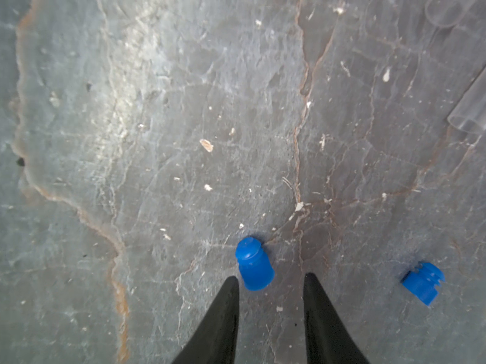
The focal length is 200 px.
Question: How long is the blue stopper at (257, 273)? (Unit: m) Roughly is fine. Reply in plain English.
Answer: Around 0.03 metres, longest side.

